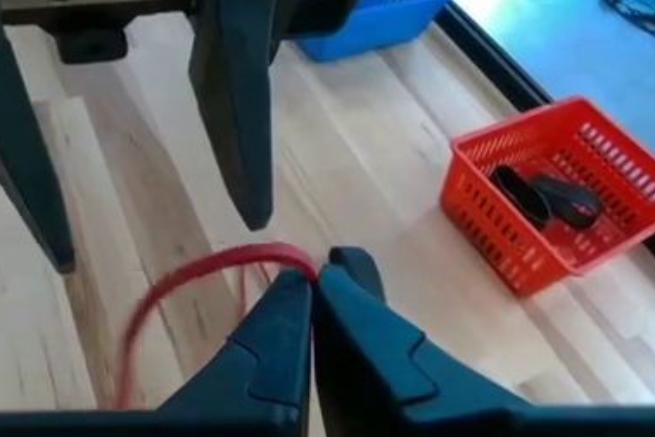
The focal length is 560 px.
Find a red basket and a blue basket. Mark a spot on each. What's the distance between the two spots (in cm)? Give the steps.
Red basket: pixel (565, 142), depth ≈ 44.4 cm
Blue basket: pixel (368, 28), depth ≈ 47.6 cm
Gap in the image plane ≈ 18.1 cm
Depth gap = 47.6 - 44.4 = 3.2 cm
Total distance = √(gap in the image plane² + depth gap²) = √(18.1² + 3.2²) = 18.4 cm
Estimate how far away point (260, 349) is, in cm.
7.0
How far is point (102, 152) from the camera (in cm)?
37.6
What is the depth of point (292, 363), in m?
0.07
